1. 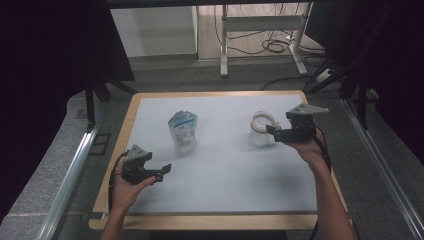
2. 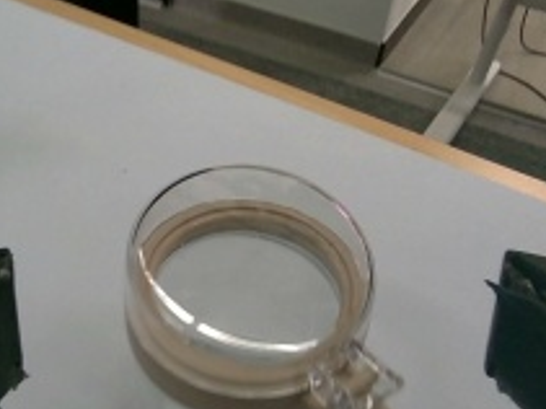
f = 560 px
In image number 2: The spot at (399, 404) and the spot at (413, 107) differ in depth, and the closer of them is the spot at (399, 404).
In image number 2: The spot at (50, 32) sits 18 in from the camera.
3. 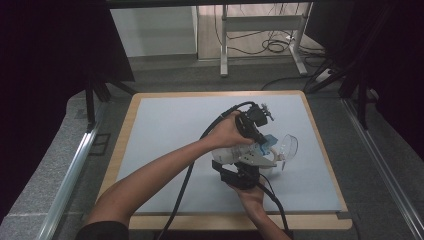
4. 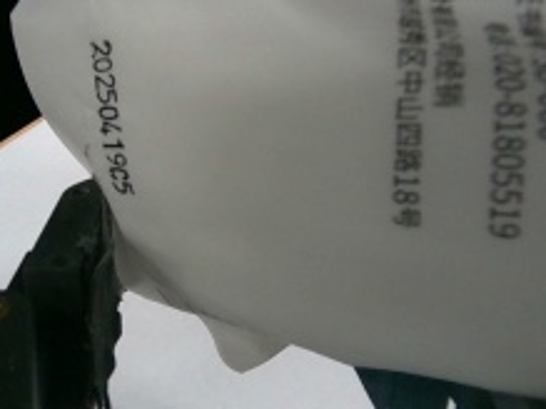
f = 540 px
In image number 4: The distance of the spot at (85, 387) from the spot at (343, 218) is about 2 in.
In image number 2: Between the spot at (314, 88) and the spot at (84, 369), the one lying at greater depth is the spot at (314, 88).
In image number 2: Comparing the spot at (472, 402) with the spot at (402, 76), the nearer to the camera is the spot at (472, 402).
